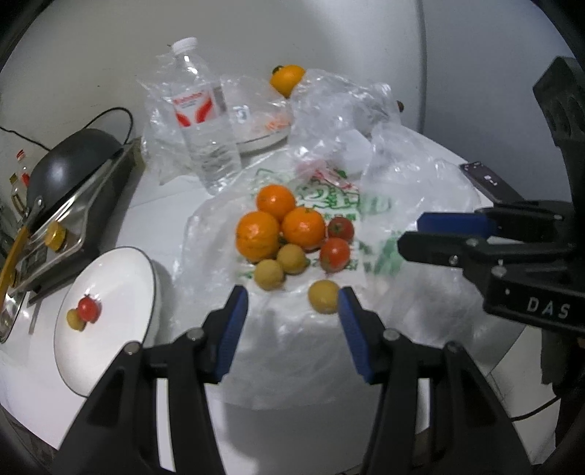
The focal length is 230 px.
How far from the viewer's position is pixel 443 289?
0.508 feet

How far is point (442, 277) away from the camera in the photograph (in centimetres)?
16.1

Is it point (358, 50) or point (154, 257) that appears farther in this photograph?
point (358, 50)

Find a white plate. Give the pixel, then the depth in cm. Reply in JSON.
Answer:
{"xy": [121, 270], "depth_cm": 20.5}

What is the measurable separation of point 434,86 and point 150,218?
70.9 centimetres

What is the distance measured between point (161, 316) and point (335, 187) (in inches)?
9.39

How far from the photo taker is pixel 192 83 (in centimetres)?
19.8

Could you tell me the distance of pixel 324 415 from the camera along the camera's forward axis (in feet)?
0.36

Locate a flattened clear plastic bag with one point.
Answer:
(278, 329)

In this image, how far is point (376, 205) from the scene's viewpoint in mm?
242

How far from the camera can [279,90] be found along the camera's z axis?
1.495ft

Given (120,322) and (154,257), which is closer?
(120,322)

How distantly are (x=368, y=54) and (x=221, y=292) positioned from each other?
2.535 feet

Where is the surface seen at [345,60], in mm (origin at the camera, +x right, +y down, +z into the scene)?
(167, -535, 514)

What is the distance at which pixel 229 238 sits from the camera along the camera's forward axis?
0.23 m

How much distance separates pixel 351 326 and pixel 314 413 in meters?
0.08

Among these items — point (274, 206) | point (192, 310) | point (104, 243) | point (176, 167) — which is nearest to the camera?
point (192, 310)

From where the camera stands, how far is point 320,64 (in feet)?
1.67

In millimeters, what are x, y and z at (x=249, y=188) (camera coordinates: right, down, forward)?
(-47, -54, 250)
